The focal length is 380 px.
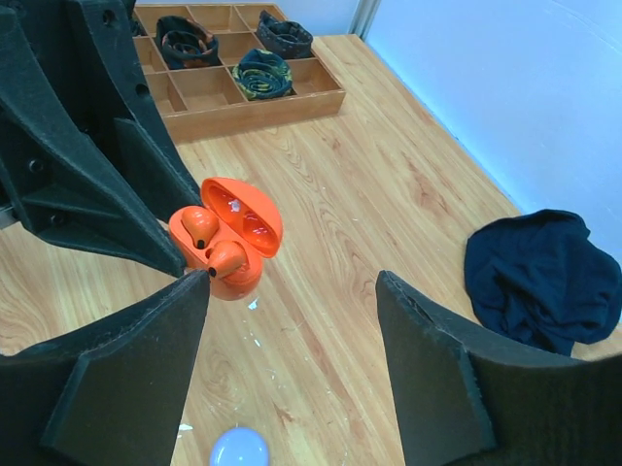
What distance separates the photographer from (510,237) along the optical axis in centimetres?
52.3

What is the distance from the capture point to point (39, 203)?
171 millimetres

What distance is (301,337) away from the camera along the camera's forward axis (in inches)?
16.06

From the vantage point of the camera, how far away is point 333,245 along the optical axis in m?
0.489

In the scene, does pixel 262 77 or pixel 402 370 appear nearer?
pixel 402 370

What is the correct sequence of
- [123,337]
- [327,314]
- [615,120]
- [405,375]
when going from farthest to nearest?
[615,120]
[327,314]
[405,375]
[123,337]

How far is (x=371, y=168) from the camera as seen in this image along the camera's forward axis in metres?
0.592

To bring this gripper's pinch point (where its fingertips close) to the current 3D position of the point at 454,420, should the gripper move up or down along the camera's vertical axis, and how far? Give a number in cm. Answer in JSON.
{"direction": "down", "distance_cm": 1.8}

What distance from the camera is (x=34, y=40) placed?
0.510 ft

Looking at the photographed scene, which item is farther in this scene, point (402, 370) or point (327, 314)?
point (327, 314)

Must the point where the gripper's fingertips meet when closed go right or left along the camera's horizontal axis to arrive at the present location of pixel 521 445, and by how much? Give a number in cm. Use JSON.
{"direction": "right", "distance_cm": 3.9}

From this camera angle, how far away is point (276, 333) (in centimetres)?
40.3

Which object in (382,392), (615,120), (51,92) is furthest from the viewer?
(615,120)

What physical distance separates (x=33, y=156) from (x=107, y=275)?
10.01 inches

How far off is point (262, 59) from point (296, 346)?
424 millimetres

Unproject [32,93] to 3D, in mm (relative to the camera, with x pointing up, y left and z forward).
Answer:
(53, 106, 144)

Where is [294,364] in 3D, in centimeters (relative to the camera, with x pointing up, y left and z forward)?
(-13.9, 1.4, 39.0)

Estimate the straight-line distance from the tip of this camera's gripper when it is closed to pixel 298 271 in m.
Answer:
0.305

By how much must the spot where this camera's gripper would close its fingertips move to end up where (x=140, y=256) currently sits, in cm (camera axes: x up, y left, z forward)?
(0.7, 7.3, 3.0)

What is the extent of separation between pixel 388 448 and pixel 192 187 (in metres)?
0.326

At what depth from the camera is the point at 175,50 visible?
1.735 ft

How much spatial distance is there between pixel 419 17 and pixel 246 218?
0.723 meters

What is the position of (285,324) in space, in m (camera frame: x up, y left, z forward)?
(-0.102, 0.025, 0.411)

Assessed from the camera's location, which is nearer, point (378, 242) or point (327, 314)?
point (327, 314)

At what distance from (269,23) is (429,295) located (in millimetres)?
501

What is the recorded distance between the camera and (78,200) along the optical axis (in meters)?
0.172

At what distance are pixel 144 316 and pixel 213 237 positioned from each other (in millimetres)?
72
